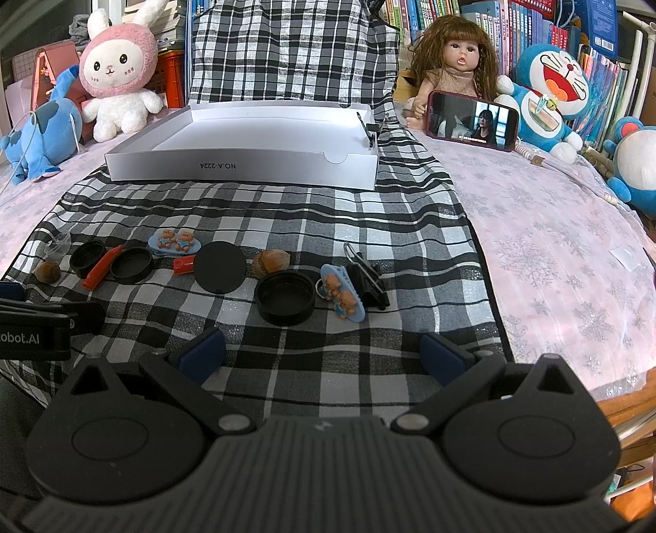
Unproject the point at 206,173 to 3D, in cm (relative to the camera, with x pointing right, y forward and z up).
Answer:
(-11.6, 27.9, 8.6)

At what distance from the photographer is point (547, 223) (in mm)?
264

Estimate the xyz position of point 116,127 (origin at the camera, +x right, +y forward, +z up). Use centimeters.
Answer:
(-41.3, 46.4, 26.6)

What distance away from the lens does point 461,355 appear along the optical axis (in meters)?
0.099

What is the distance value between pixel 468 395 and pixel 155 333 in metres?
0.157

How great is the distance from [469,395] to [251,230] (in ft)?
0.623

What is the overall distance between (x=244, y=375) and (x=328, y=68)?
1.778 feet

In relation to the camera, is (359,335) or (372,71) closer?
(359,335)

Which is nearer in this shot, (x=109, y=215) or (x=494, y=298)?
(x=494, y=298)

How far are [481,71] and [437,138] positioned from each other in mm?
181

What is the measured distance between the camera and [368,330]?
16.0 centimetres

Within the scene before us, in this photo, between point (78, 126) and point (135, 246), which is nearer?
point (135, 246)

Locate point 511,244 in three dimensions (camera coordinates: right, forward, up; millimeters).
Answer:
(165, 232, 14)

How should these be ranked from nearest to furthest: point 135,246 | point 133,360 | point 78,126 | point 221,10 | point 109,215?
1. point 133,360
2. point 135,246
3. point 109,215
4. point 78,126
5. point 221,10

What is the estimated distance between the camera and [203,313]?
165 millimetres

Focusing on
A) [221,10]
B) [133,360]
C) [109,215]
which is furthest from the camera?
[221,10]

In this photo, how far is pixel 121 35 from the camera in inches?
13.46

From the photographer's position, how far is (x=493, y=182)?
0.326 meters

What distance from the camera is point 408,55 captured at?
1.597ft

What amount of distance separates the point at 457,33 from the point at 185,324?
0.565 meters

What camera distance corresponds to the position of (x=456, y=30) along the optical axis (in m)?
0.373

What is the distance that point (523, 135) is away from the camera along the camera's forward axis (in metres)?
0.463

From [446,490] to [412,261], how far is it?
178 mm
